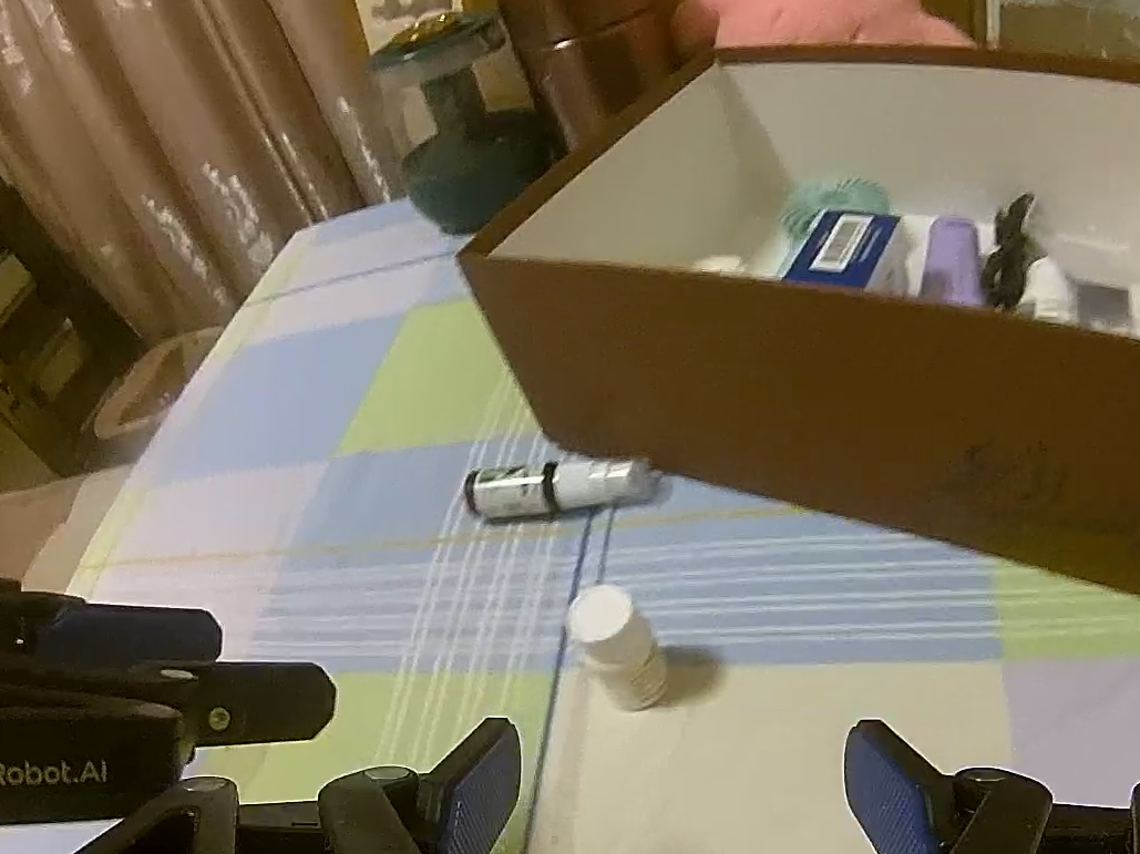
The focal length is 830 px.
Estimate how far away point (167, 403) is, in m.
1.665
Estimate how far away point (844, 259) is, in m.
0.348
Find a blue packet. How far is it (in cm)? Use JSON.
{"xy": [846, 244], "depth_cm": 35.5}
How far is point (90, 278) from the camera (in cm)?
174.9
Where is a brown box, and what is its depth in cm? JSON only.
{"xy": [918, 448], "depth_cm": 28.2}
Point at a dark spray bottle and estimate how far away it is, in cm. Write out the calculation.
Position in the image: (558, 486)
Edges: (463, 497), (655, 478)
Span in the image = √((655 - 463)² + (497 - 478)²) = 193 px
Physical span ≈ 9.2 cm
Distance from the camera = focal length × physical span / span in the image = 830 × 9.2 / 193 = 39.6 cm
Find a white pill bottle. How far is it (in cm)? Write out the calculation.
Position in the image: (622, 646)
Edges: (591, 668), (651, 626)
Span in the image = √((651 - 591)² + (668 - 626)²) = 73 px
Physical span ≈ 2.6 cm
Distance from the camera = focal length × physical span / span in the image = 830 × 2.6 / 73 = 29.6 cm
